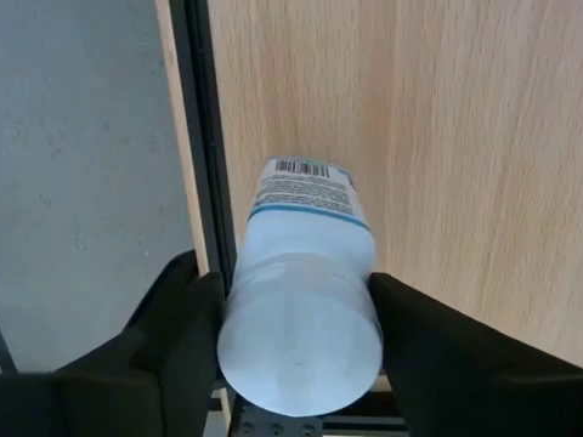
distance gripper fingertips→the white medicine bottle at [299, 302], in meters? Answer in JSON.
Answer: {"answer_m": 0.024}
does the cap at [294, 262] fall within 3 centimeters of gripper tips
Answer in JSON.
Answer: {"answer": true}
